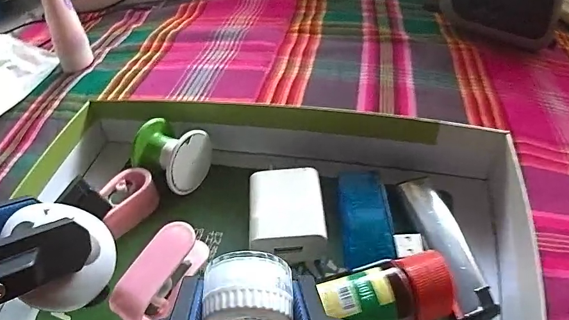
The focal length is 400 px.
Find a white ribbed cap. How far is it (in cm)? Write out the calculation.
Pixel: (246, 294)
Opposite edges: (202, 295), (294, 295)
Apparent size = 294 - 202 = 92 px
True size ≈ 2.6 cm
Depth = focal length × true size / apparent size = 400 × 2.6 / 92 = 11.3 cm
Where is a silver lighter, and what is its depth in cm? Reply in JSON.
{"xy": [445, 233], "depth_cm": 15.8}
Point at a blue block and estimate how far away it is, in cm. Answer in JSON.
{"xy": [365, 218], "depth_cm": 16.5}
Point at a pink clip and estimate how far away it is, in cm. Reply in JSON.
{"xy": [152, 271], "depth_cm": 15.3}
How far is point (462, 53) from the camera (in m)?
0.277
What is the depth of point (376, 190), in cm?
17.4
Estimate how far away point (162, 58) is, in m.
0.323
